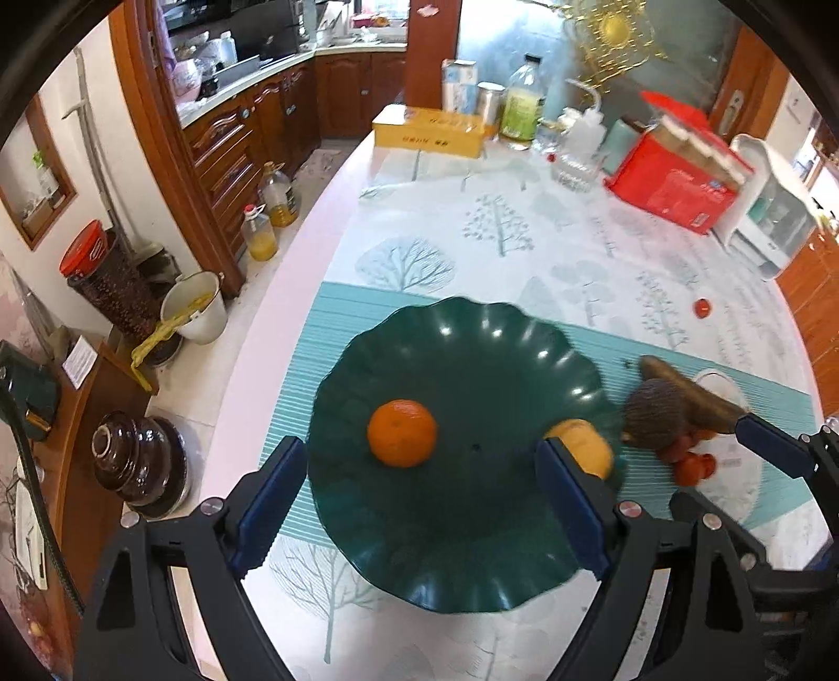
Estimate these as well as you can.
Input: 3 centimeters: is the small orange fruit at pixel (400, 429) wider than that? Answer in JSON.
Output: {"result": true}
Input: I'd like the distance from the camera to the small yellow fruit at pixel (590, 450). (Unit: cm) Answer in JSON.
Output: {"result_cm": 18.4}
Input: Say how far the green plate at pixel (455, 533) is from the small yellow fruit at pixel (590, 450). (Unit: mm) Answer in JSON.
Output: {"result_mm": 107}
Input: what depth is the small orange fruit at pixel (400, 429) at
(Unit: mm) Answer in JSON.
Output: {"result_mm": 199}
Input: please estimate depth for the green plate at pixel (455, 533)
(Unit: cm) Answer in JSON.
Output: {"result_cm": 19.9}
